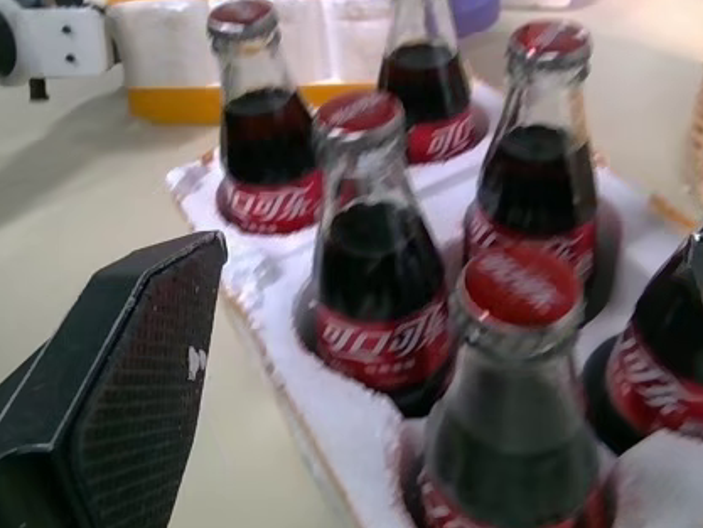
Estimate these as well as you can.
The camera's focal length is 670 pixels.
### i need the depth for the crate at <368, 493>
Answer in meters.
about 0.205 m

### What's the distance to pixel <506, 156> from the camera position? Answer in meters.
about 0.250 m

### Pixel <4, 39>: less than 0.93 m from camera?
yes

### How far is pixel <572, 302> from the crate at <368, 493>? Answer in meters.
about 0.098 m

